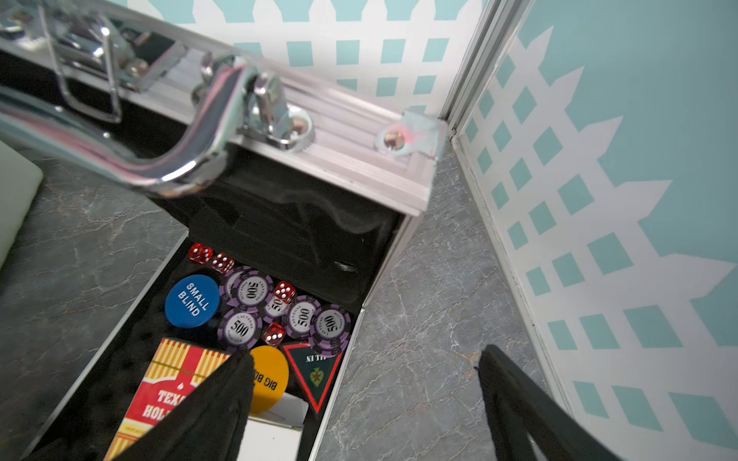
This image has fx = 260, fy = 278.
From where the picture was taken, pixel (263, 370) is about 9.3 in away.
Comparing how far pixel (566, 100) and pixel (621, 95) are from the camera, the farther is pixel (566, 100).
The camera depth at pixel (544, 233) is 12.3 in.
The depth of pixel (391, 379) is 10.4 in.
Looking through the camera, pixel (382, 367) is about 10.6 in away.
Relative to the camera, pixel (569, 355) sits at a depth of 11.8 in.
